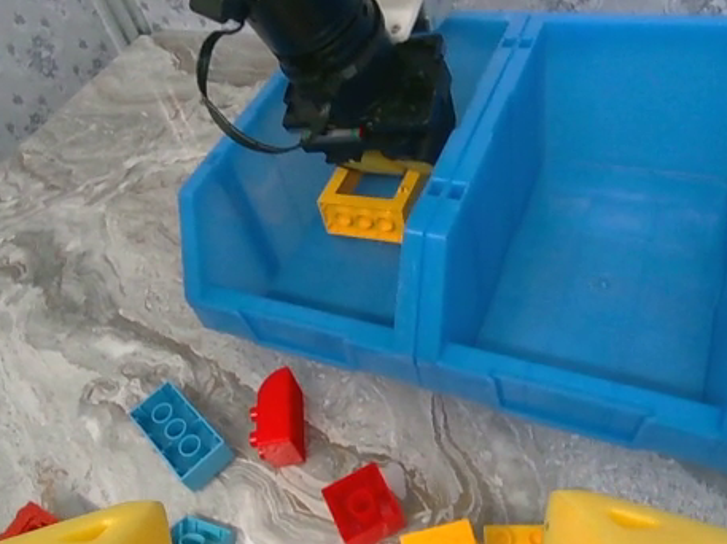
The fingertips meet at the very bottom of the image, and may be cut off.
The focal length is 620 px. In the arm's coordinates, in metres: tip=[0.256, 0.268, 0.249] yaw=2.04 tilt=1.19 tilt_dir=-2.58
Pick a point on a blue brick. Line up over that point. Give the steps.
Blue brick: at (178, 431)
Spot straight below the gripper: below the picture
Offset right in the picture ≈ -0.155 m
Offset up in the picture ≈ 0.152 m
Picture right, in the arm's axes = (cos(yaw), sin(yaw)) = (cos(2.04), sin(2.04)) = (-0.452, 0.892)
Picture up, in the arm's axes = (-sin(yaw), cos(yaw)) = (-0.892, -0.452)
Move = offset right · picture right + offset up · picture up = -0.155 · (-0.452, 0.892) + 0.152 · (-0.892, -0.452) = (-0.066, -0.207) m
New position = tip + move = (0.256, 0.268) + (-0.066, -0.207) = (0.190, 0.061) m
Distance to move = √((-0.066)² + (-0.207)²) = 0.217 m
Lined up already (within 0.02 m)? 0.217 ≥ 0.02, so no
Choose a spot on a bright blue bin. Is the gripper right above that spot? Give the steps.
Bright blue bin: at (613, 258)
Spot straight below the gripper: below the picture
Offset right in the picture ≈ 0.122 m
Offset up in the picture ≈ 0.242 m
Picture right, in the arm's axes = (cos(yaw), sin(yaw)) = (cos(2.04), sin(2.04)) = (-0.452, 0.892)
Picture up, in the arm's axes = (-sin(yaw), cos(yaw)) = (-0.892, -0.452)
Move = offset right · picture right + offset up · picture up = 0.122 · (-0.452, 0.892) + 0.242 · (-0.892, -0.452) = (-0.271, -0.001) m
New position = tip + move = (0.256, 0.268) + (-0.271, -0.001) = (-0.015, 0.267) m
Distance to move = √((-0.271)² + (-0.001)²) = 0.271 m
Lined up (within 0.02 m)? 0.271 ≥ 0.02, so no
